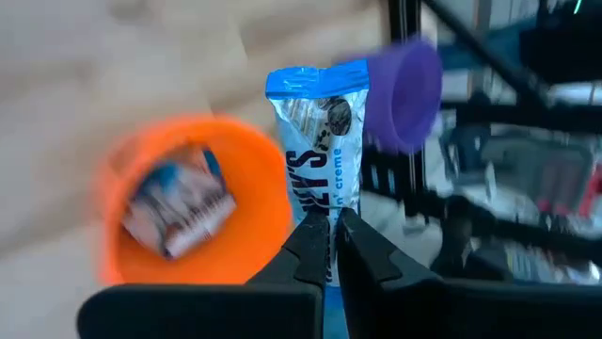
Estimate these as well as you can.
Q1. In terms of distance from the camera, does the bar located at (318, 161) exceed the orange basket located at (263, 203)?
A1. Nope.

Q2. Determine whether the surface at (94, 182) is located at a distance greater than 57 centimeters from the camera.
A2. Nope.

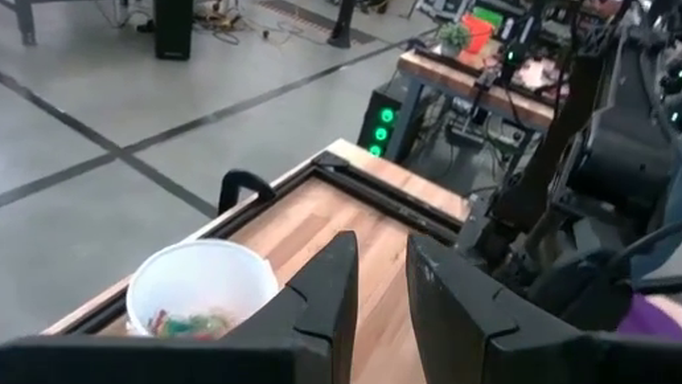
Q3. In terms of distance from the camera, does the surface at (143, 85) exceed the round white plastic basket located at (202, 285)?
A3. Yep.

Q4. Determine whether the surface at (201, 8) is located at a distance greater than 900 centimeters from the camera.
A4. Nope.

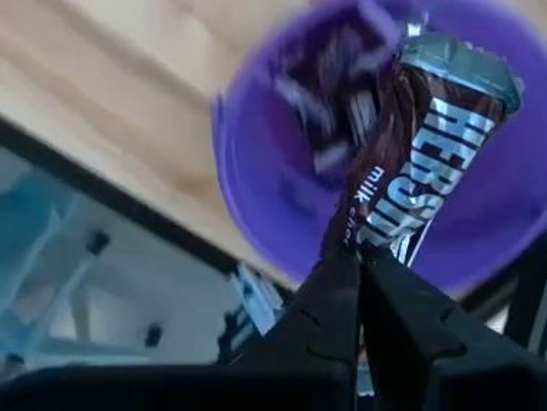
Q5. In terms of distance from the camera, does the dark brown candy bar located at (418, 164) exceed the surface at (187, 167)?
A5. Nope.

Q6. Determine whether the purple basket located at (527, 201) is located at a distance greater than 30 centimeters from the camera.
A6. Nope.

